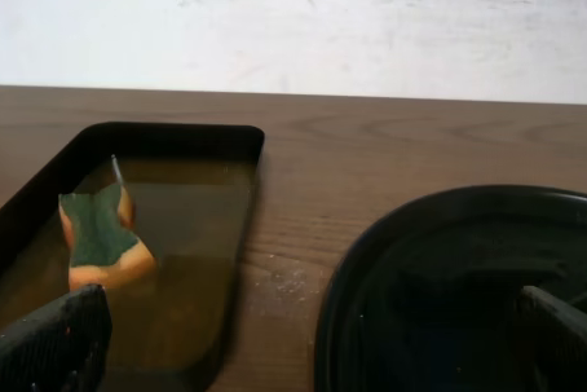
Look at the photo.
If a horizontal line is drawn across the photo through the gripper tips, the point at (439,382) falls below it.
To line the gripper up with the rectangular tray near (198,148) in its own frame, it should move 11.8 cm to the left and 11.1 cm down.
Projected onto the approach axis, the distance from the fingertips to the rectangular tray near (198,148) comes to 33.1 cm.
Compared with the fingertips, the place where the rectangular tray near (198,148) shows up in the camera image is higher.
